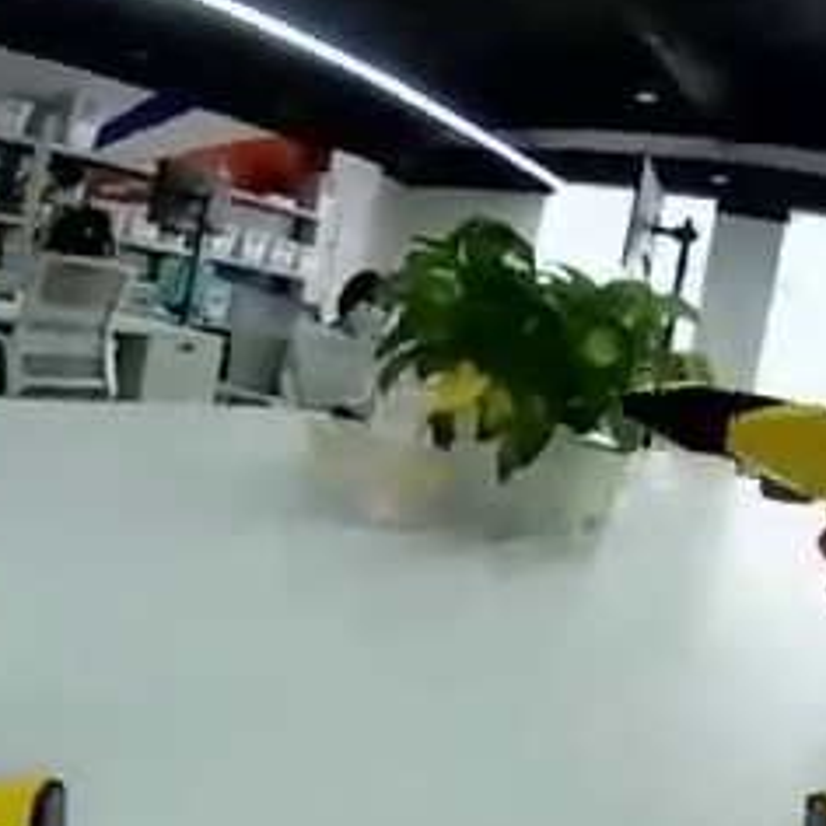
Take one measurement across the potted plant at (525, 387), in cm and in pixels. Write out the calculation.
Physical size ≈ 29.5 cm
Edges: (388, 329), (643, 438)
Apparent size = √((643 − 388)² + (438 − 329)²) = 277 px
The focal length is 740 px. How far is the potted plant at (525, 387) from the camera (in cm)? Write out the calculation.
Depth = focal length × physical size ÷ apparent size = 740 × 29.5 ÷ 277 = 78.8 cm
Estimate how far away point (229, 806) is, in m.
0.261
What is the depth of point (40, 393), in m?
2.518
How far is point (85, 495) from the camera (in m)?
0.603
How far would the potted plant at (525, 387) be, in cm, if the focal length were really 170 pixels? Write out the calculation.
Depth = focal length × physical size ÷ apparent size = 170 × 29.5 ÷ 277 = 18.1 cm
